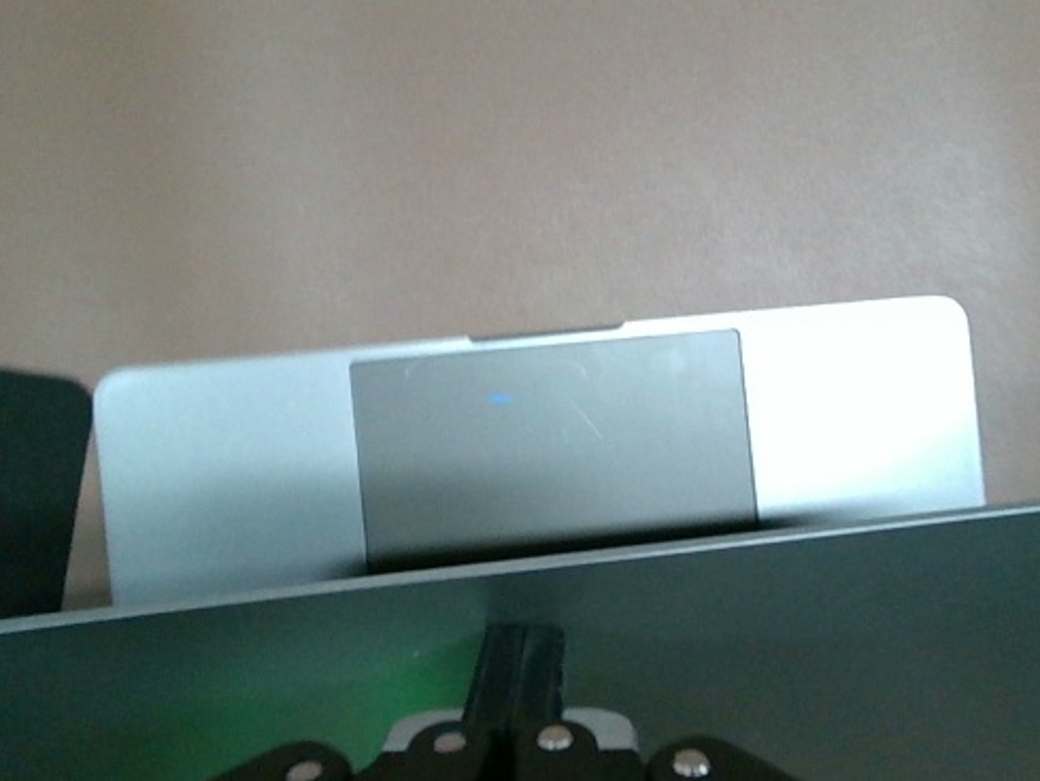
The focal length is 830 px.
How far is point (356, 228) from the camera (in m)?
0.29
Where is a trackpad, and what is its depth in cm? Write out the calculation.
Location: (547, 445)
Edges: (357, 467), (747, 431)
Size in pixels = √((747 - 357)² + (467 - 431)²) = 392 px
True size ≈ 13.6 cm
Depth = focal length × true size / size in pixels = 830 × 13.6 / 392 = 28.8 cm
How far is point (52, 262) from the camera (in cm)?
27.9
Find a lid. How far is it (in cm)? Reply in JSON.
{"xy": [911, 677], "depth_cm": 18.2}
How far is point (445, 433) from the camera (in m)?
0.28
